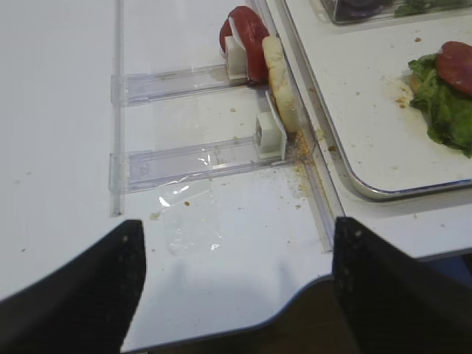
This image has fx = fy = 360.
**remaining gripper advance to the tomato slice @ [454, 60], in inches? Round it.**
approximately 10 inches

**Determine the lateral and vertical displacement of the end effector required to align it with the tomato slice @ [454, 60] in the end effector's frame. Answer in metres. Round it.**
0.20 metres to the right and 0.03 metres up

